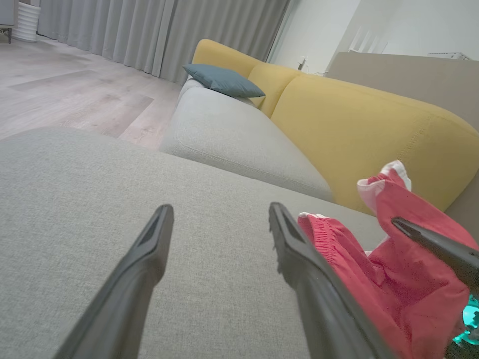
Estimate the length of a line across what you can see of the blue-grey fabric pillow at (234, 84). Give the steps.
Physical size: about 64.9 cm
Edge pixels: (183, 66), (265, 95)
Size in pixels = sqrt((265 - 183)^2 + (95 - 66)^2) = 87 px
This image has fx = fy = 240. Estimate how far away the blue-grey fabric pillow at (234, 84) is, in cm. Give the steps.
Depth = focal length * physical size / size in pixels = 240 * 64.9 / 87 = 179.0 cm
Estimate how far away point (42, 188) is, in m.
0.28
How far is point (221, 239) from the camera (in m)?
0.30
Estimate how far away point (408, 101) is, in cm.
74.0
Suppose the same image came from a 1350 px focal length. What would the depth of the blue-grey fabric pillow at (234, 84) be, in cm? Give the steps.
Depth = focal length * physical size / size in pixels = 1350 * 64.9 / 87 = 1007.1 cm
